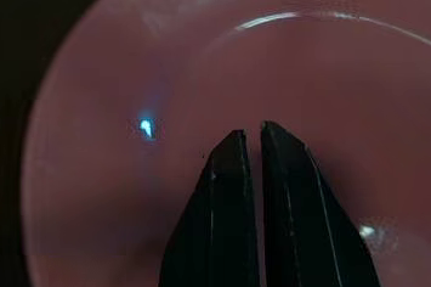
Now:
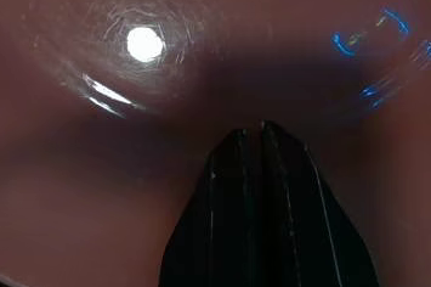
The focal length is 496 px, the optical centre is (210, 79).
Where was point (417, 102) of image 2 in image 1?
out of view
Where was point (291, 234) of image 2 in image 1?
on the gripper
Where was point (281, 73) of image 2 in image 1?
out of view
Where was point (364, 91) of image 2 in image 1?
out of view
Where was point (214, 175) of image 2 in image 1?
on the gripper
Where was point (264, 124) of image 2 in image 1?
on the gripper
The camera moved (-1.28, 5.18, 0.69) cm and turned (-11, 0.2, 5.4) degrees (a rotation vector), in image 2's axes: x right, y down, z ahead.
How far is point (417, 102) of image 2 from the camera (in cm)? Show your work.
Match in image 1: out of view, so can't triangulate
Depth ≈ 11.2 cm
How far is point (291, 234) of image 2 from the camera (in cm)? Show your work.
Match in image 1: it moves with the camera, so can't triangulate
Depth ≈ 7.2 cm
